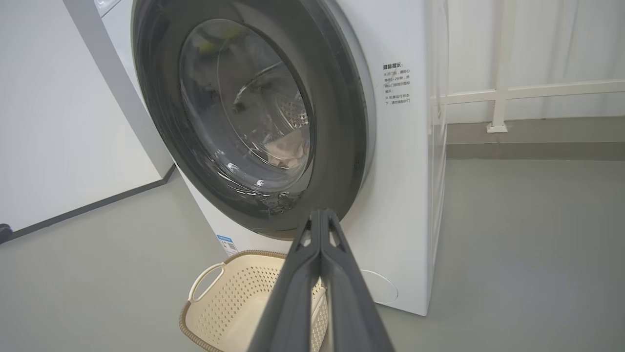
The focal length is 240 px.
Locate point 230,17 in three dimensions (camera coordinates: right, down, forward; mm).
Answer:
(-106, -206, 310)

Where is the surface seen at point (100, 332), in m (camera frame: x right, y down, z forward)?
(-0.576, 0.433, 0.623)

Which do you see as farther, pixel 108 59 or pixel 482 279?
pixel 108 59

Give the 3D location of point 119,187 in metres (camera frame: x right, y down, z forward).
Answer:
(-1.167, 0.081, 1.433)

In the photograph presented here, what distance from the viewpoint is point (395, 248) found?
38.7 centimetres

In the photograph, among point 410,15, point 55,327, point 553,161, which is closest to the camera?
point 410,15

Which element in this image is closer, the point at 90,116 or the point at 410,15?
the point at 410,15

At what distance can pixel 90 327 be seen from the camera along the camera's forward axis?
64.7 cm

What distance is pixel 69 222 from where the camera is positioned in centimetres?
137.2

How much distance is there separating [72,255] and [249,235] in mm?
1026

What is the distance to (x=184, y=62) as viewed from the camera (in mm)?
408

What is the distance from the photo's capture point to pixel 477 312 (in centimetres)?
44.9

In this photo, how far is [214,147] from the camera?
1.639 ft

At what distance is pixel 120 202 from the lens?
56.65 inches

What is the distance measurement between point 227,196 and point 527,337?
1.981 ft

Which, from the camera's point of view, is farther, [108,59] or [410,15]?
[108,59]

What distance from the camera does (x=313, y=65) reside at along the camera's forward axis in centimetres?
26.2

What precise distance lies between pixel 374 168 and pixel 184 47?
1.182 feet

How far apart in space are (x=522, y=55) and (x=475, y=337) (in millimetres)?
862

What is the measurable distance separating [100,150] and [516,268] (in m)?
1.886

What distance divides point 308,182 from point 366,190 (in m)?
0.088

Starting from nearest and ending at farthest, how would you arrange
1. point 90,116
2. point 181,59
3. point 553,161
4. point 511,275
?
point 181,59 < point 511,275 < point 553,161 < point 90,116

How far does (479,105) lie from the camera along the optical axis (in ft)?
2.837
